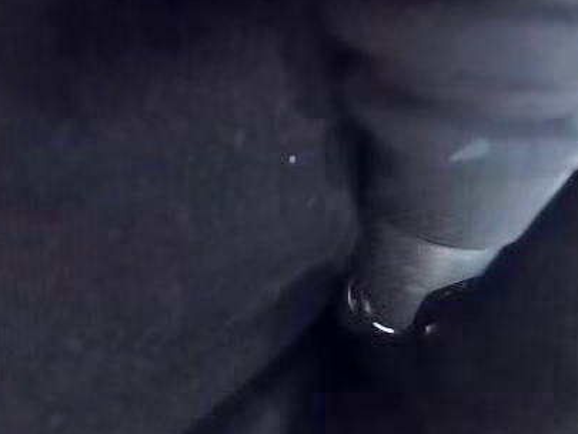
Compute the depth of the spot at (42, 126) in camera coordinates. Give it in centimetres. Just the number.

7.5

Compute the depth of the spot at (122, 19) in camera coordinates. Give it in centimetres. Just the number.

7.4

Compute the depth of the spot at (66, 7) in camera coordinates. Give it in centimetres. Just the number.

6.9

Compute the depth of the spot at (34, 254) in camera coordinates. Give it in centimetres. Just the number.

8.3

